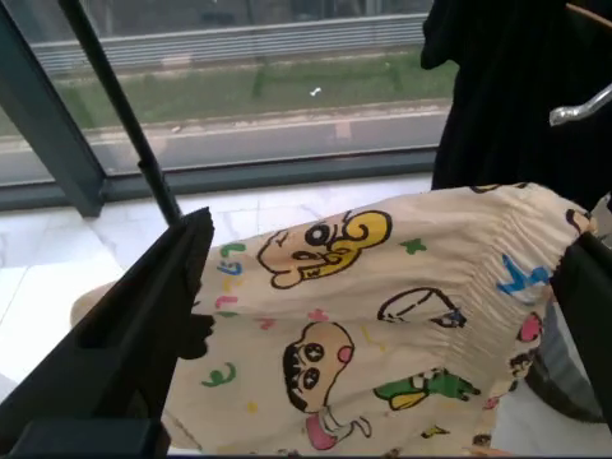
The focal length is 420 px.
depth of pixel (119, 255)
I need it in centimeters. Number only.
146.2
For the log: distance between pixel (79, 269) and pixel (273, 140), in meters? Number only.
0.797
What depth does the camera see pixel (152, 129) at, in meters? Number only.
1.517
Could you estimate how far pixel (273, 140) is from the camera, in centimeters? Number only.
158.0
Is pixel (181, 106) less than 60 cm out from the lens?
No
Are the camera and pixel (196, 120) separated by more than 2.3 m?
No
